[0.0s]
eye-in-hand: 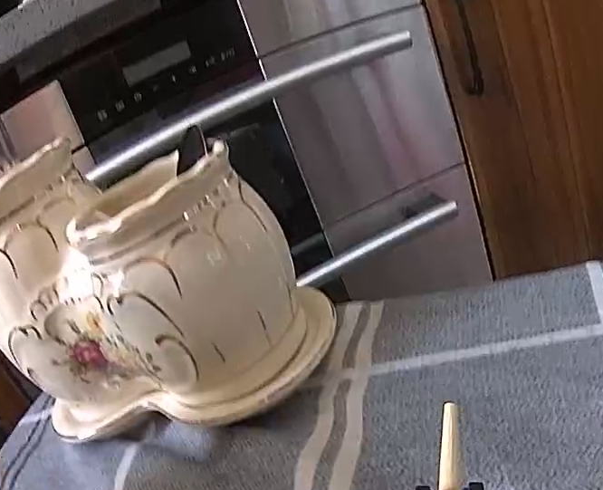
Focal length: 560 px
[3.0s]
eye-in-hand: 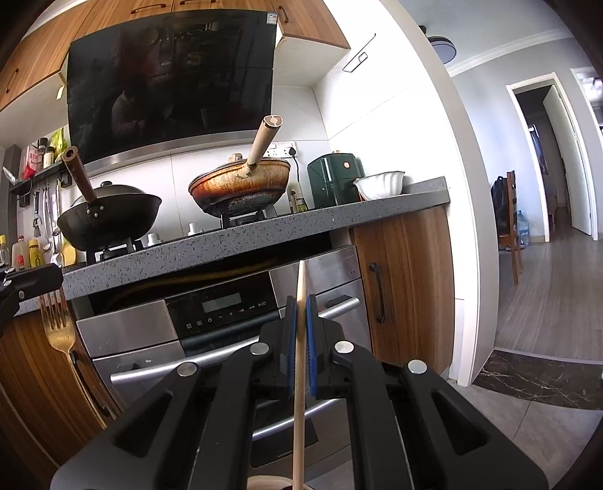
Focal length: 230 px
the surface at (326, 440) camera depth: 45.8 cm
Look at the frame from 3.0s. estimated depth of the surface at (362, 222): 47.5 cm
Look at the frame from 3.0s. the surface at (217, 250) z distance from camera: 34.7 cm
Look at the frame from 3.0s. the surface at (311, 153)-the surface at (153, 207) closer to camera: The surface at (153, 207)
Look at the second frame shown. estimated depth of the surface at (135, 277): 28.9 cm
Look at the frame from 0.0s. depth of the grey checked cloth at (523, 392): 20.0 cm
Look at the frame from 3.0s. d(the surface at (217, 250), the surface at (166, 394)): 31.0 cm
